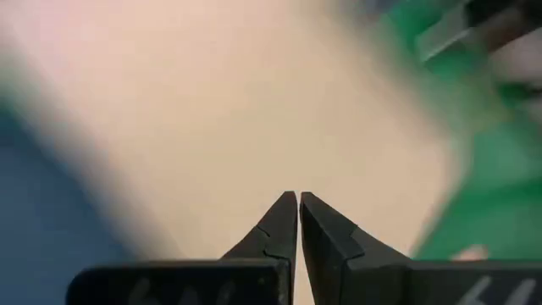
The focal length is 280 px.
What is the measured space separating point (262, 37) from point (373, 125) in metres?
0.215

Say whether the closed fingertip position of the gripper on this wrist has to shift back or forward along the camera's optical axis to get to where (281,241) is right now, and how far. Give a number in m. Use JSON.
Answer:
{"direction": "back", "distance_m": 0.043}

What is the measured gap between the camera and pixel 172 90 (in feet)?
0.928

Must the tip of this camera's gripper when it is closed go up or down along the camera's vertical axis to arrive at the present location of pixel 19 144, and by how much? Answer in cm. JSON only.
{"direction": "up", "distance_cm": 2.7}

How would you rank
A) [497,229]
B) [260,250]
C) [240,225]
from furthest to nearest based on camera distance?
1. [497,229]
2. [240,225]
3. [260,250]

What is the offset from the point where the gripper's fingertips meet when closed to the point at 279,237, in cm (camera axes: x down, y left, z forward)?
(0.1, 0.9, -4.1)

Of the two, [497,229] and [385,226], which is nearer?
[385,226]

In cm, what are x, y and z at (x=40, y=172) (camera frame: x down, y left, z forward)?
(1.2, 17.1, 19.9)

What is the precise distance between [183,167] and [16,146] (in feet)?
0.397

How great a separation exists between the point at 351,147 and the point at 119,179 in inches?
11.27

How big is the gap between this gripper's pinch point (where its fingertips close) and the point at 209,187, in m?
0.173

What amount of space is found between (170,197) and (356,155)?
0.255 metres

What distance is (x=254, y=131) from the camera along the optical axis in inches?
12.38

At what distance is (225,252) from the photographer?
0.821 ft

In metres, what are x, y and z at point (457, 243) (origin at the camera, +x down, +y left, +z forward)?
(0.138, -0.290, 0.426)

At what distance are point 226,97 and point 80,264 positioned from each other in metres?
0.205

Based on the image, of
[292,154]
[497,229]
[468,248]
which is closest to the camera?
[292,154]

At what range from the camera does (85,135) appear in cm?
22.6

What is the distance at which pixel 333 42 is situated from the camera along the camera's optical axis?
459 millimetres

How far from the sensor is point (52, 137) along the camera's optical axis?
0.212 metres

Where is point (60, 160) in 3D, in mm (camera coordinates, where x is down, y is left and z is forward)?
(4, 164, 209)

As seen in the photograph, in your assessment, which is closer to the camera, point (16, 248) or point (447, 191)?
point (16, 248)

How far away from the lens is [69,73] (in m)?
0.240

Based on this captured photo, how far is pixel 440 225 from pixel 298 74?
1.047ft

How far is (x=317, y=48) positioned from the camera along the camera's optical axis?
0.431m

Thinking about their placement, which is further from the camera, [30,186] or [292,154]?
[292,154]

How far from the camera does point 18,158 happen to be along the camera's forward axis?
7.71 inches
